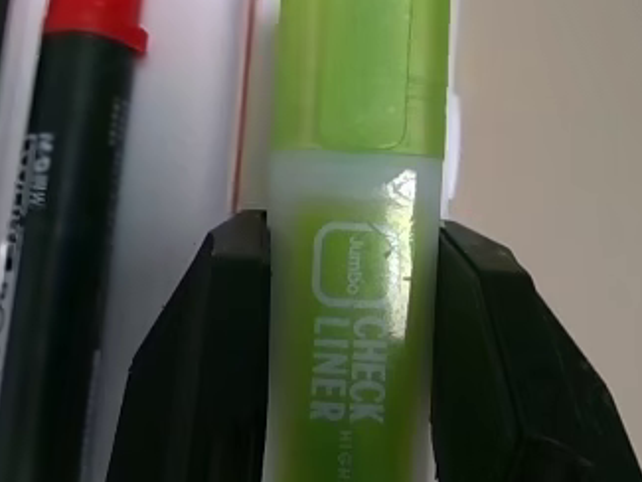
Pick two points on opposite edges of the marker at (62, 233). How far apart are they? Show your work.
Physical size ≈ 1.7 cm
Edges: (10, 226), (110, 240)
Size in pixels = √((110 − 10)² + (240 − 226)²) = 101 px
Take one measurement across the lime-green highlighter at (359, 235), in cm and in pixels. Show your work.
Physical size ≈ 2.3 cm
Edges: (271, 232), (435, 239)
Size in pixels = √((435 − 271)² + (239 − 232)²) = 164 px
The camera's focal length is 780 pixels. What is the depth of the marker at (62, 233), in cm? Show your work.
Depth = focal length × physical size / size in pixels = 780 × 1.7 / 101 = 13.1 cm
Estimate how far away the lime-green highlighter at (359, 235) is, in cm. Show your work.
Depth = focal length × physical size / size in pixels = 780 × 2.3 / 164 = 10.9 cm
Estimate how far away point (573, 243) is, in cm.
14.1
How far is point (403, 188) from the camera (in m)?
0.11
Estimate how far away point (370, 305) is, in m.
0.11
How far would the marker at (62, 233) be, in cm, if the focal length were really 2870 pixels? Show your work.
Depth = focal length × physical size / size in pixels = 2870 × 1.7 / 101 = 48.3 cm
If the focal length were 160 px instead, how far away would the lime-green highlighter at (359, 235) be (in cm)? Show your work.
Depth = focal length × physical size / size in pixels = 160 × 2.3 / 164 = 2.2 cm
